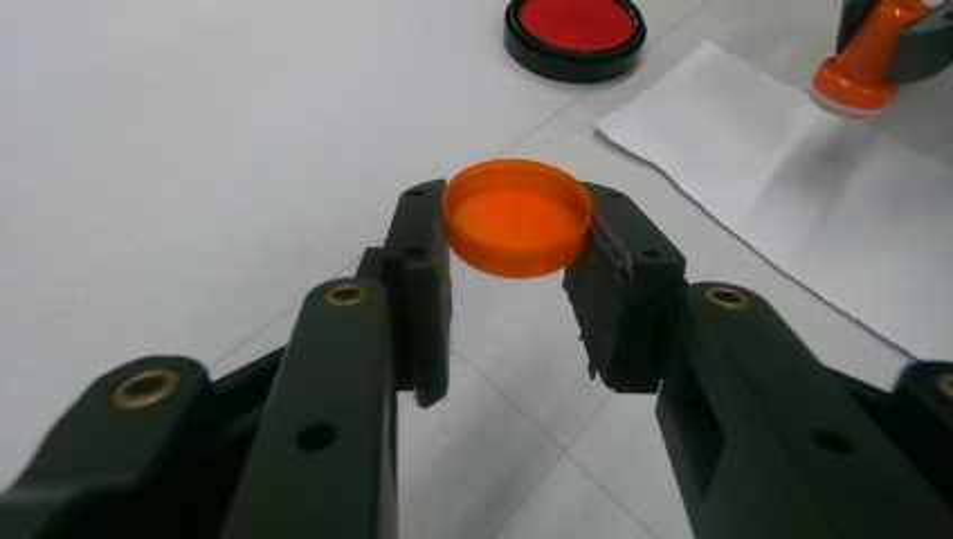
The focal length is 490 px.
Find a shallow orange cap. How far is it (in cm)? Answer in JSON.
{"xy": [518, 218], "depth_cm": 10.3}
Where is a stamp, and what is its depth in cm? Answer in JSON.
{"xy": [866, 70], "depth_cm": 16.3}
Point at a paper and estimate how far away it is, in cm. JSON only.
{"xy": [808, 192], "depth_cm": 19.7}
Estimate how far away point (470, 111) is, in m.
0.216
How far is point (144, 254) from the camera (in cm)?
16.7
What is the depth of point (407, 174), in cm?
19.4
